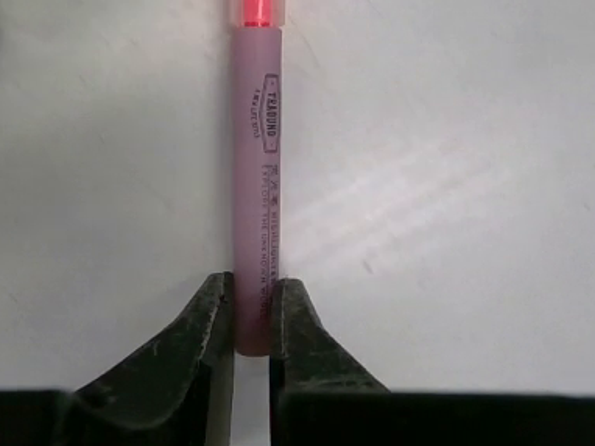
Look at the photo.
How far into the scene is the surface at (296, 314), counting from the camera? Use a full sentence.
The distance from the camera to the surface at (296, 314) is 11.6 cm.
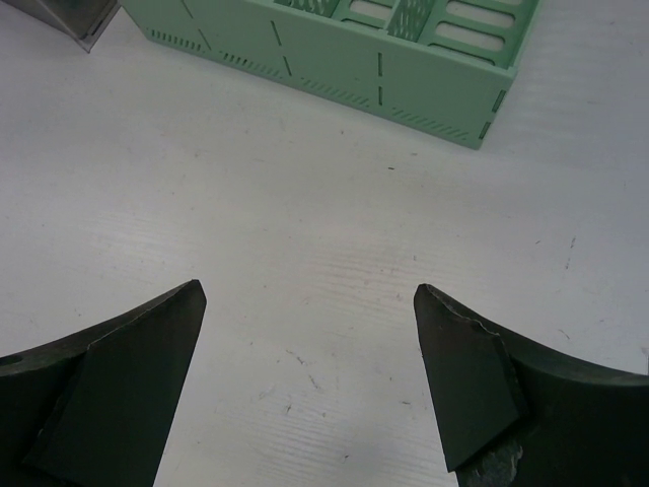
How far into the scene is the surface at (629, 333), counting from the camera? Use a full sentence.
The distance from the camera to the surface at (629, 333) is 26.3 cm.
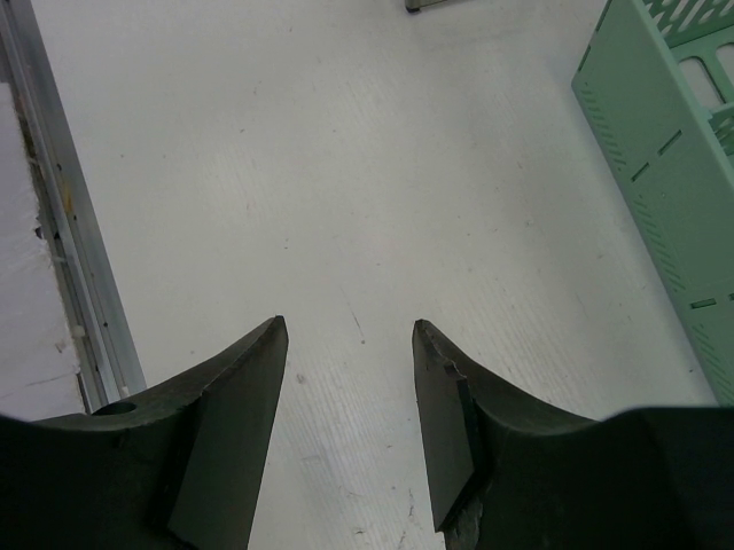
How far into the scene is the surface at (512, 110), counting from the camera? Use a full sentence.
The distance from the camera to the surface at (512, 110) is 30.4 cm.
